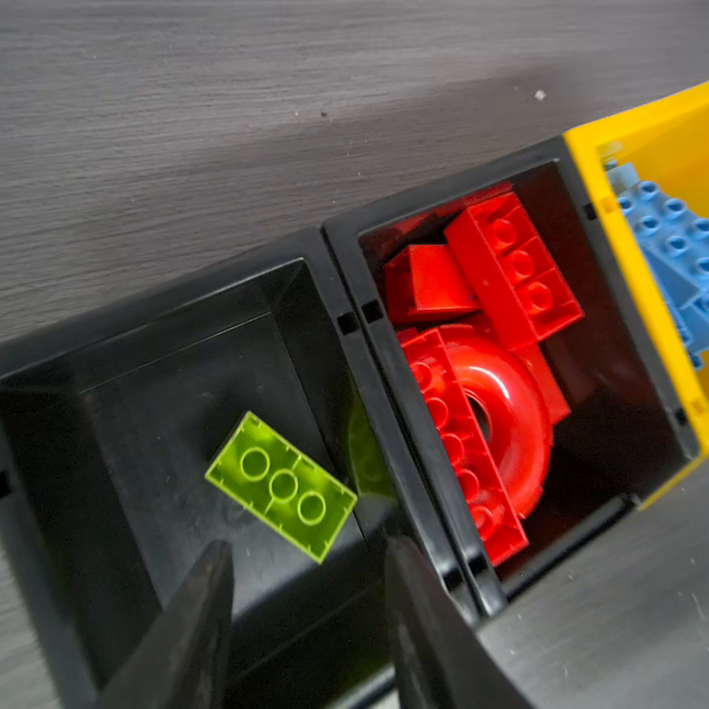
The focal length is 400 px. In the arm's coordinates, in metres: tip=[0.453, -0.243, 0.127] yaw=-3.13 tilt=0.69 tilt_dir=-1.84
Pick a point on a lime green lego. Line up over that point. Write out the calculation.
Lime green lego: pixel (282, 485)
Where the gripper would land: (261, 504)
Offset right in the image ≈ 0.009 m
Offset up in the image ≈ 0.007 m
Image right, in the arm's axes = (cos(yaw), sin(yaw)) = (cos(-3.13), sin(-3.13)) = (-1.000, -0.012)
Image up, in the arm's axes = (-sin(yaw), cos(yaw)) = (0.012, -1.000)
Move = offset right · image right + offset up · image up = 0.009 · (-1.000, -0.012) + 0.007 · (0.012, -1.000) = (-0.009, -0.007) m
Target = tip + move = (0.453, -0.243) + (-0.009, -0.007) = (0.444, -0.250) m
Length of the move = √((-0.009)² + (-0.007)²) = 0.011 m
Lined up to begin with (within 0.02 m)? 0.011 < 0.02, so yes
